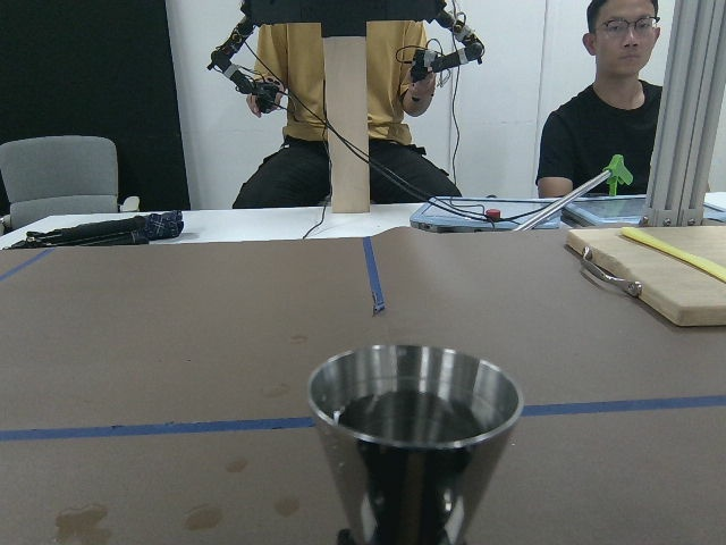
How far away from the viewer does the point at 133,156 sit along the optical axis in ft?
7.485

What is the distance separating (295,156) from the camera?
5.115 feet

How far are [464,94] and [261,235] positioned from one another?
171.7cm

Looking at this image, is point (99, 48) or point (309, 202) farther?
point (99, 48)

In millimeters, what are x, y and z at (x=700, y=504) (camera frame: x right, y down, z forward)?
(154, 105, 240)

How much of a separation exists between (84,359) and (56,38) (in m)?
2.242

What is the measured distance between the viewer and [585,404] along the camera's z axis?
12.53 inches

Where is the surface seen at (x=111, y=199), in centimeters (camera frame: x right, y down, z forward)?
(-106.0, -32.0, 221.8)

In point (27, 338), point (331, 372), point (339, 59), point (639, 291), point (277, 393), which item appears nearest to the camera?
point (331, 372)

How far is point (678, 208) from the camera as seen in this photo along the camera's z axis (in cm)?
66.3

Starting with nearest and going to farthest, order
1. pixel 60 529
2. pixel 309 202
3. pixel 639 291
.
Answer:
pixel 60 529 < pixel 639 291 < pixel 309 202

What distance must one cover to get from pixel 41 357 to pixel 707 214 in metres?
1.146

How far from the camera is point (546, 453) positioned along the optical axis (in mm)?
278

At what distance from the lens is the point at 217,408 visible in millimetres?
327

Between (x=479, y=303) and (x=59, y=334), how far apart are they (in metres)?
0.357

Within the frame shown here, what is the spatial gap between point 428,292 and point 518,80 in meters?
2.281

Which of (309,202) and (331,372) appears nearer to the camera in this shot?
(331,372)

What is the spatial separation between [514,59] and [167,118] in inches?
62.36

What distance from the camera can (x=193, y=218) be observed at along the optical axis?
127.9cm

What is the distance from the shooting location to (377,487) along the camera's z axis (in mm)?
151

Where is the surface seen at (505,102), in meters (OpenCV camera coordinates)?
(0.672, -0.819, 2.503)

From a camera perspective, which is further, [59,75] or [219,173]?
[219,173]

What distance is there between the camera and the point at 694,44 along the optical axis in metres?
0.601
